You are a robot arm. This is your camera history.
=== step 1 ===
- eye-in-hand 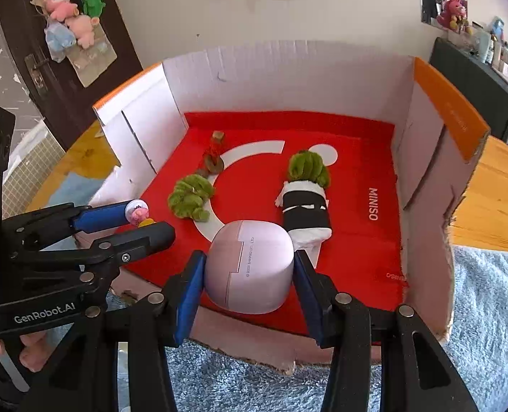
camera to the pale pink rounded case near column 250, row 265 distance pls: around 8.9 cm
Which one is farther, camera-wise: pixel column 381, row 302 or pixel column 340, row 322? pixel column 381, row 302
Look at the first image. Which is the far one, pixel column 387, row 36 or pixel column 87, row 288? pixel column 387, row 36
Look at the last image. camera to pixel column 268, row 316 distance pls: around 11.8 cm
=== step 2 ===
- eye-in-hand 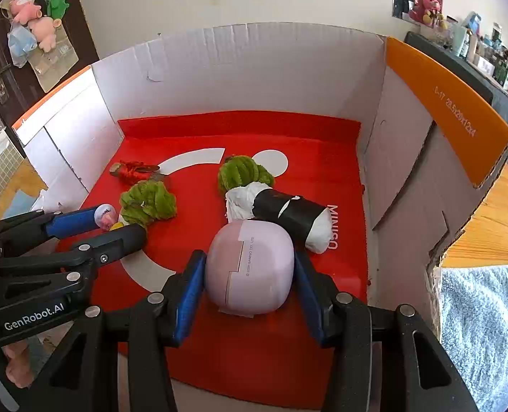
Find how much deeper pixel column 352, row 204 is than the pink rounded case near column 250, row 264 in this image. around 4.1 cm
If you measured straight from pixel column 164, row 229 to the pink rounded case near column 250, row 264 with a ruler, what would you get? around 7.3 cm
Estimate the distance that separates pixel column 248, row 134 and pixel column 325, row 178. around 7.4 cm
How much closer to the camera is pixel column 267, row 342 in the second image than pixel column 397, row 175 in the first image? 7.0 cm
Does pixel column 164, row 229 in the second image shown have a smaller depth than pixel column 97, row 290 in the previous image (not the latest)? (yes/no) no
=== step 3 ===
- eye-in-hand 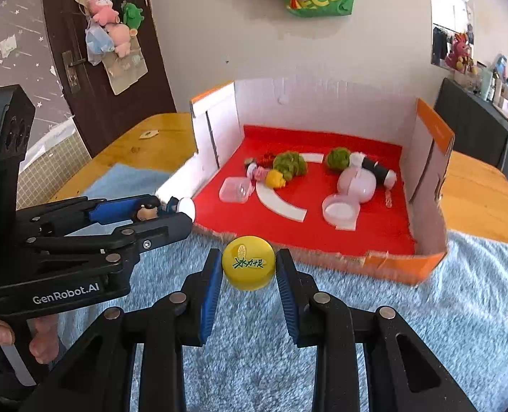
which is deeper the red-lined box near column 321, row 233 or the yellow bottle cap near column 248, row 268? the red-lined box
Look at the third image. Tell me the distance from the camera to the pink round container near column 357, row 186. around 20.0 cm
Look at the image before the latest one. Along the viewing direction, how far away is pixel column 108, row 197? around 16.0 cm
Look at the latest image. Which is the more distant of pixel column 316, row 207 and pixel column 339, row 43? pixel column 339, row 43
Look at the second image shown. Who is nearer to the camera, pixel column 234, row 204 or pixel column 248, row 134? pixel column 234, row 204
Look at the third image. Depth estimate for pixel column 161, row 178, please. around 28.8 cm
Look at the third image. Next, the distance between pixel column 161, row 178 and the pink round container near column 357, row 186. around 24.8 cm
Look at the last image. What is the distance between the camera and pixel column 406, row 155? around 23.2 cm
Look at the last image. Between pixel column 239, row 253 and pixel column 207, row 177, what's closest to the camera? pixel column 239, row 253
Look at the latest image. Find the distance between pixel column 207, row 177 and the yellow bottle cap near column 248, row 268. around 18.3 cm
